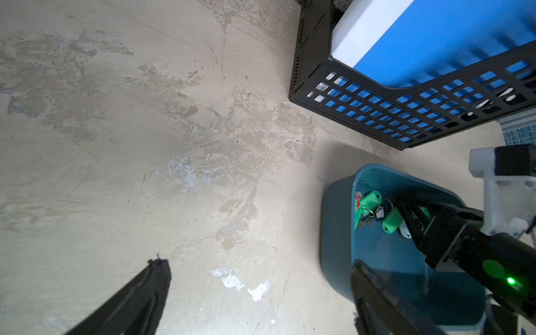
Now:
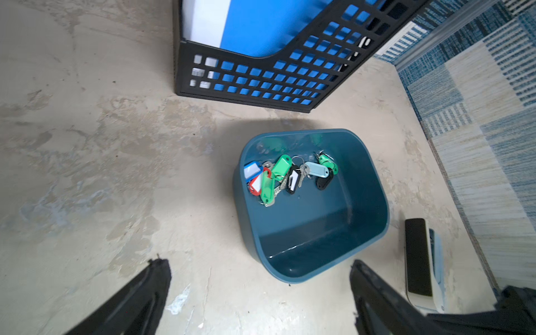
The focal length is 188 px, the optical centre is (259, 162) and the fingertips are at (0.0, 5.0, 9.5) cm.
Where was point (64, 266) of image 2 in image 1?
[186, 221]
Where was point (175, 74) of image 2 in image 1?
[296, 82]
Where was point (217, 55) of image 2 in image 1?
[350, 77]
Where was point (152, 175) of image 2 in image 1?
[259, 166]
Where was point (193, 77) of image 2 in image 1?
[314, 90]
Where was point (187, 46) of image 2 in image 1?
[330, 63]
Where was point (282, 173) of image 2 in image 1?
[369, 209]
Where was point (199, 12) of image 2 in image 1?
[351, 35]
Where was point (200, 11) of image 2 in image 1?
[353, 34]
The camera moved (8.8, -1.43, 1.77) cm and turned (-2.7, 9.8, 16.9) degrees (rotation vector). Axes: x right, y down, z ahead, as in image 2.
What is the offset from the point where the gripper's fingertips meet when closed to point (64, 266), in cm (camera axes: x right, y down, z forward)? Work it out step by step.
Match in image 1: (186, 221)
Lens distortion: small
Corrected for the turn = (186, 221) rotated by (2.7, -9.8, -16.9) degrees = (169, 240)
Parallax in x = 169 - 64 = 105 px
Pixels from centre = 169 - 259 = -90 px
Depth = (focal length * move right - pixels from centre * move ahead) / parallax = (188 * 8.8 - (-90) * 1.77) / 105 = (1654.4 - (-159.3)) / 105 = 1813.7 / 105 = 17.3 cm
Right of the camera: about -18.1 cm
Down from the camera: about 9.1 cm
Offset = (right, down, depth) - fingertips = (-18.1, 9.1, 17.3) - (0.0, 5.0, 9.5) = (-18.1, 4.1, 7.8) cm
Between the fingers? no
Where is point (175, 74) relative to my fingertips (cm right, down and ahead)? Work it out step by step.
Match in image 1: (296, 82)
Lens distortion: small
Corrected for the turn = (296, 82) rotated by (2.7, -9.8, -16.9) degrees = (238, 69)
Parallax in x = 238 - 175 = 63 px
Pixels from centre = 238 - 259 = -21 px
Depth = (focal length * move right - pixels from centre * move ahead) / parallax = (188 * 8.8 - (-21) * 1.77) / 63 = (1654.4 - (-37.17)) / 63 = 1691.57 / 63 = 26.9 cm
Right of the camera: about -12.0 cm
Down from the camera: about -11.8 cm
Offset = (right, down, depth) - fingertips = (-12.0, -11.8, 26.9) - (0.0, 5.0, 9.5) = (-12.0, -16.8, 17.4) cm
Between the fingers? no
